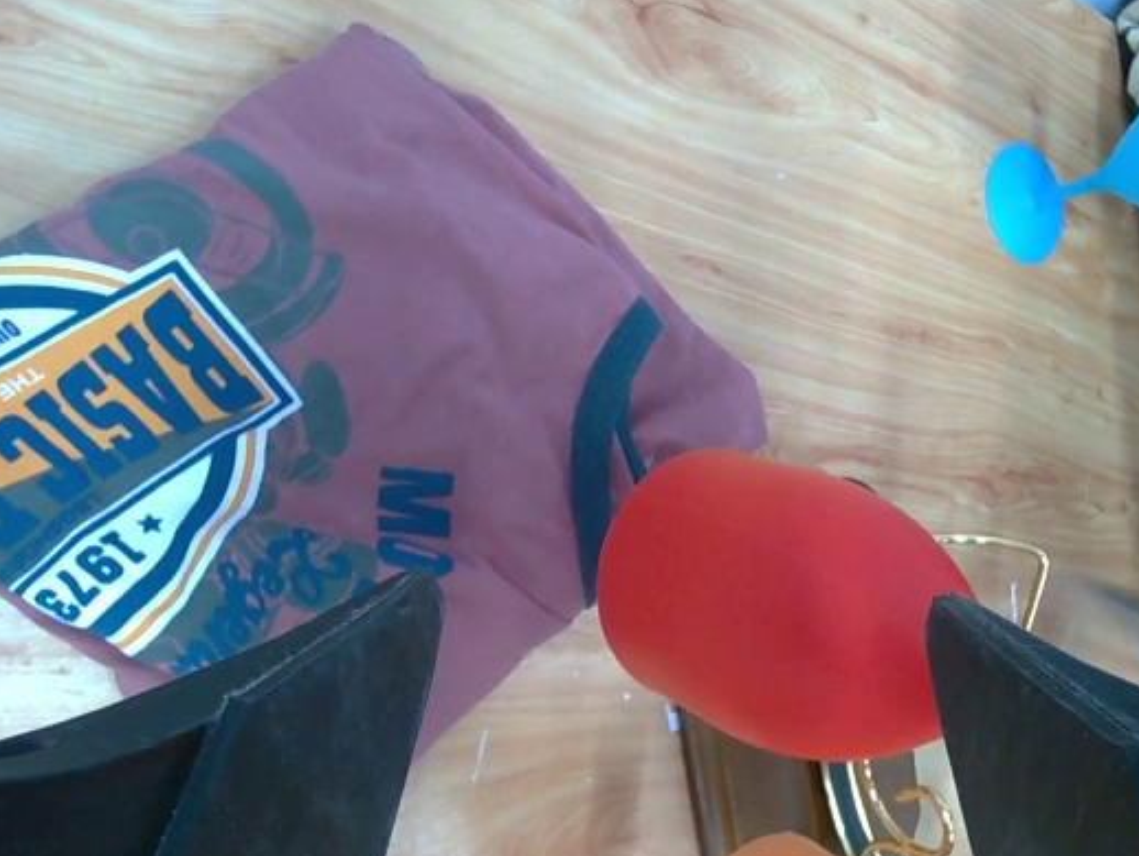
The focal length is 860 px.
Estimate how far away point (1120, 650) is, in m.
0.603
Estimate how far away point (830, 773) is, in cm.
42.0
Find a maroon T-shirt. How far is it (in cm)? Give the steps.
Location: (333, 350)
Opposite edges: (98, 186), (526, 650)
Size in the image = √((526 − 98)² + (650 − 186)²) = 631 px
True size ≈ 21.0 cm
Depth = focal length × true size / size in the image = 860 × 21.0 / 631 = 28.6 cm
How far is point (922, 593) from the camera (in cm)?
20.6
